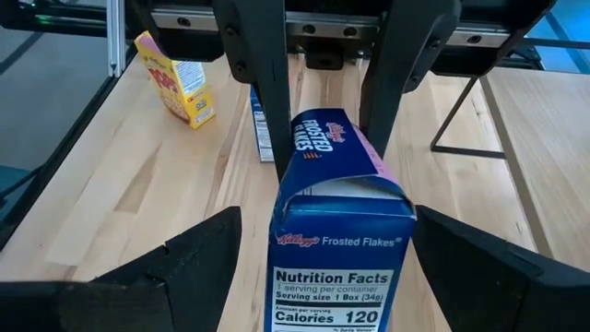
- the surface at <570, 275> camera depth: 59 mm
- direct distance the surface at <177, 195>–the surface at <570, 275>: 393 mm
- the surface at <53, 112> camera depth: 478 mm
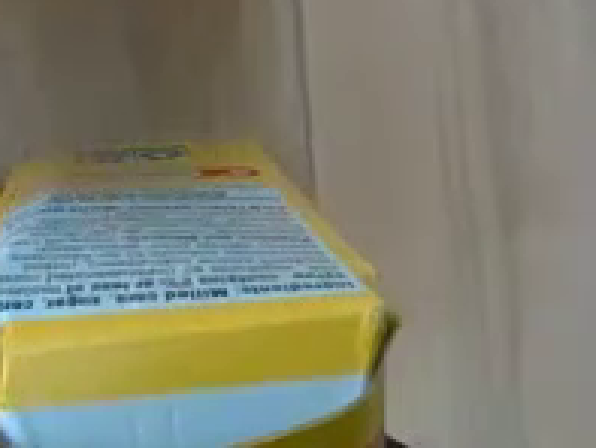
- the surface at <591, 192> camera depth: 349 mm
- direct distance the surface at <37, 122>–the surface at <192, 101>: 32 mm
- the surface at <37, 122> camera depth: 200 mm
